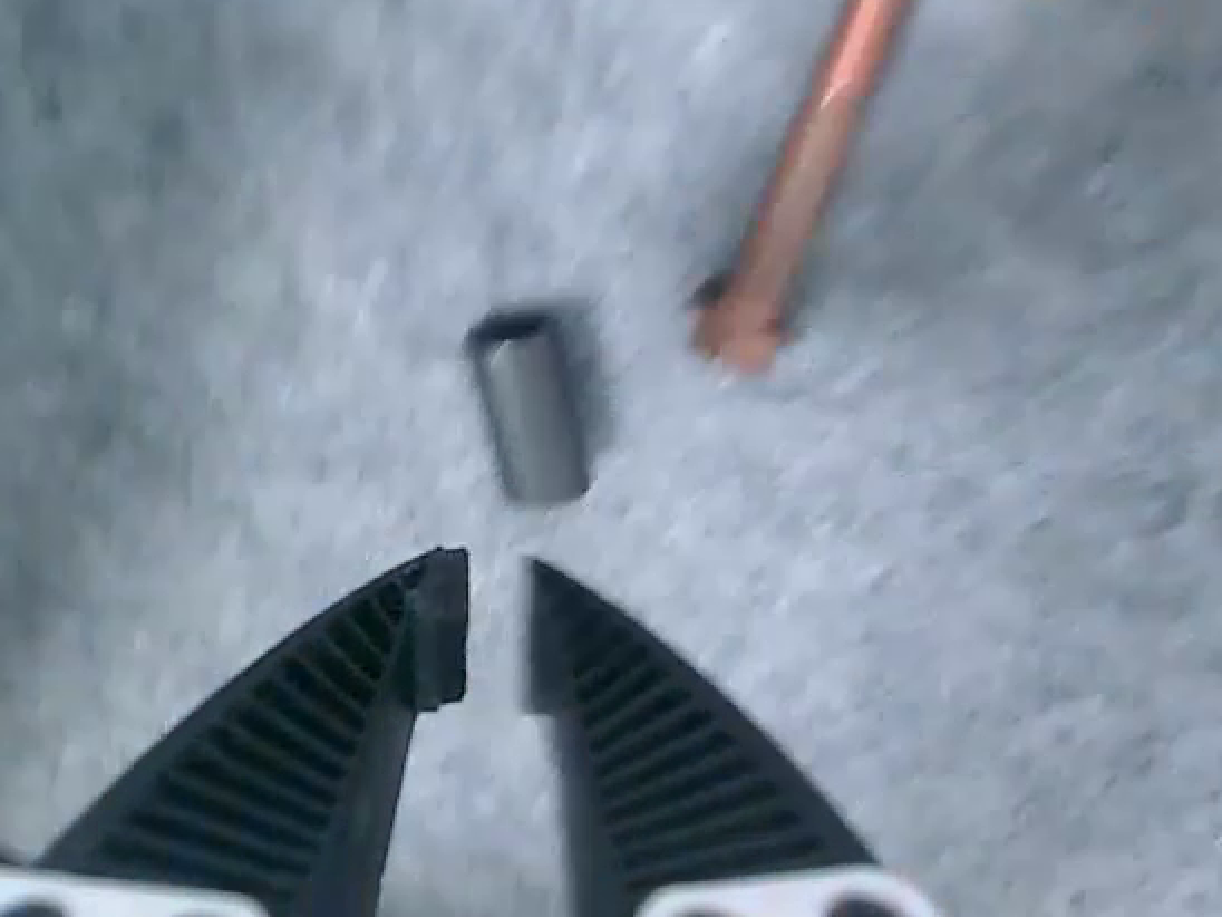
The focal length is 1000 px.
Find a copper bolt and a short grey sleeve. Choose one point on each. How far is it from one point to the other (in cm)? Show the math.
Copper bolt: at (810, 146), depth: about 16.4 cm
Short grey sleeve: at (531, 402), depth: about 17.6 cm
Difference across the image: about 6.2 cm
Depth difference = 17.6 - 16.4 = 1.2 cm
Distance = sqrt(difference across the image^2 + depth difference^2) = sqrt(6.2^2 + 1.2^2) = 6.3 cm
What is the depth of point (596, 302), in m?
0.184
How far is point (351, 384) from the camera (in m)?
0.192
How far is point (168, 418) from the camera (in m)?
0.195
